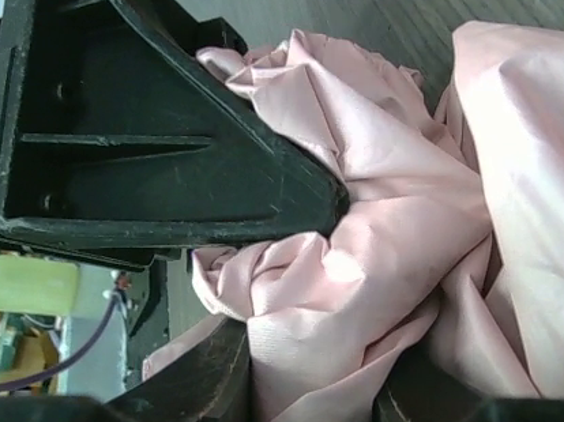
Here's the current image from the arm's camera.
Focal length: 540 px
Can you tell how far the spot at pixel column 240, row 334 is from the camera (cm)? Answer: About 10.9 centimetres.
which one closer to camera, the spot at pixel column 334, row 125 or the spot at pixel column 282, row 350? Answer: The spot at pixel column 282, row 350.
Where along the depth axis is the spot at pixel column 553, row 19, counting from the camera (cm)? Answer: About 12.7 centimetres.
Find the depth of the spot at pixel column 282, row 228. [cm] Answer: About 10.7 centimetres.
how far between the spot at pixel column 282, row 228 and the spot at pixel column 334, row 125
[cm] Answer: About 2.4 centimetres.
